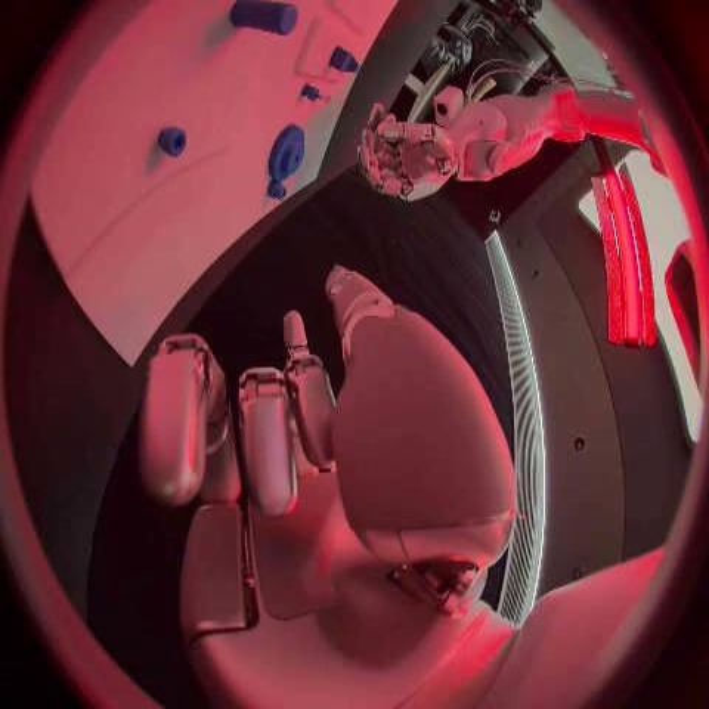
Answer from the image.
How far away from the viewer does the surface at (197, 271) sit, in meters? 0.166 m
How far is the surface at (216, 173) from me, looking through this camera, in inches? 4.7 in
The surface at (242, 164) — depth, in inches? 5.6 in
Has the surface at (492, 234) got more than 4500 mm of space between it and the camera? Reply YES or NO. NO
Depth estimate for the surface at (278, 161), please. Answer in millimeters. 181 mm
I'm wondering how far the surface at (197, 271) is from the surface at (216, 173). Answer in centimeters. 8.4 cm
